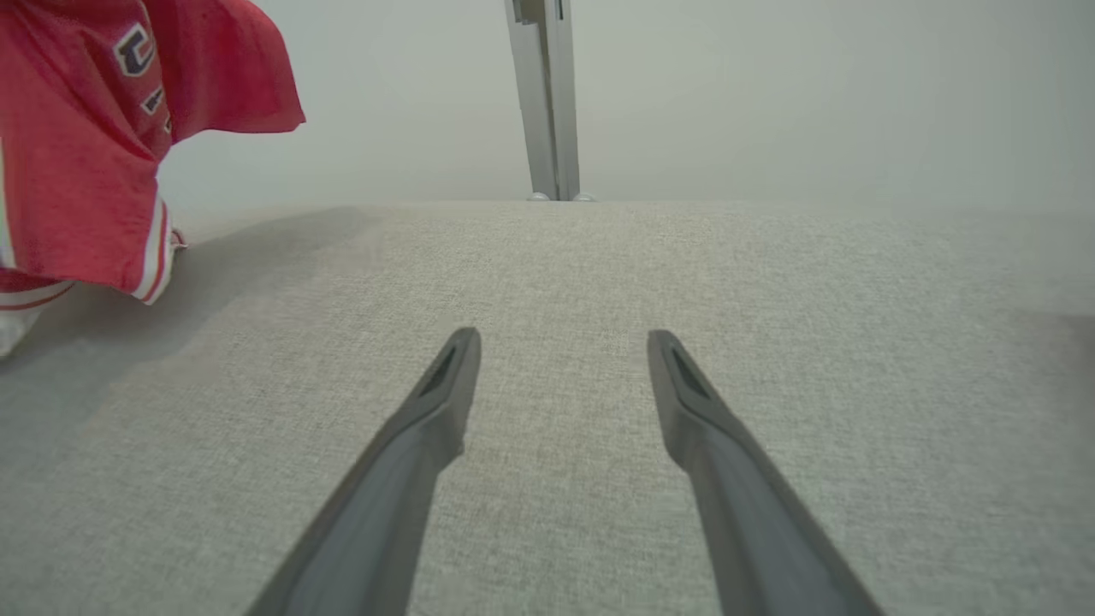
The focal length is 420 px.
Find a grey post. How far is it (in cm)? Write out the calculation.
Pixel: (543, 94)
Edge pixels: (519, 102), (575, 97)
Size in pixels = √((575 - 519)² + (102 - 97)²) = 56 px
Real size ≈ 7.7 cm
Distance from the camera = focal length × real size / size in pixels = 420 × 7.7 / 56 = 57.8 cm
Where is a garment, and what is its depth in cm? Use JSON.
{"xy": [76, 154], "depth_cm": 19.8}
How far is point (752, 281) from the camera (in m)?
0.23
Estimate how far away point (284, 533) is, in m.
0.15
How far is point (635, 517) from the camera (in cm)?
14.1
